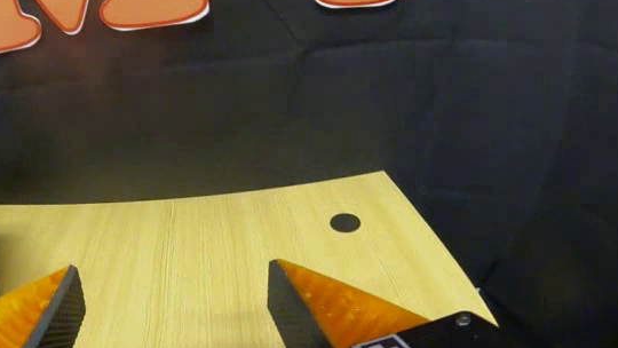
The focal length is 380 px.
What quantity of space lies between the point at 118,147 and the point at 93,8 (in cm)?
26.9

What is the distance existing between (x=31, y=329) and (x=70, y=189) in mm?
620

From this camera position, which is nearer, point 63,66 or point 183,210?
point 63,66

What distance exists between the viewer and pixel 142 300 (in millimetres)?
500

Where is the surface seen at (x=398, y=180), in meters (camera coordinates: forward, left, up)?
(0.810, -0.203, -0.021)

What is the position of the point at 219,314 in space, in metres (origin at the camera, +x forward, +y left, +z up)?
(0.503, 0.112, -0.238)

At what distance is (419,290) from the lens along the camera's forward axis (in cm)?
56.2

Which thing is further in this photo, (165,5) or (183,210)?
(183,210)

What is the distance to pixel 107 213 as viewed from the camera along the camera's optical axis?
25.08 inches

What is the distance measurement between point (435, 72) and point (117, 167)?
608 mm

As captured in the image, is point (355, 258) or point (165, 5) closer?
point (165, 5)

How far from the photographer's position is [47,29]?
0.370 metres

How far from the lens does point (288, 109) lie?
59.6cm

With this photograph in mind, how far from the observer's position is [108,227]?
610 mm

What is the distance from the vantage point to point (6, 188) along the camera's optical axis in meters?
0.543

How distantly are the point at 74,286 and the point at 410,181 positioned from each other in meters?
0.775

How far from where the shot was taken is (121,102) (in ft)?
1.611

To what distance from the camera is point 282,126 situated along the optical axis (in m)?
0.617

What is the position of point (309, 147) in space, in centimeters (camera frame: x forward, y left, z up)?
(66.8, -0.1, 5.4)

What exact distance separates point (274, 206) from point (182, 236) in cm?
18.5

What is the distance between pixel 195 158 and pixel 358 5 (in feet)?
1.291
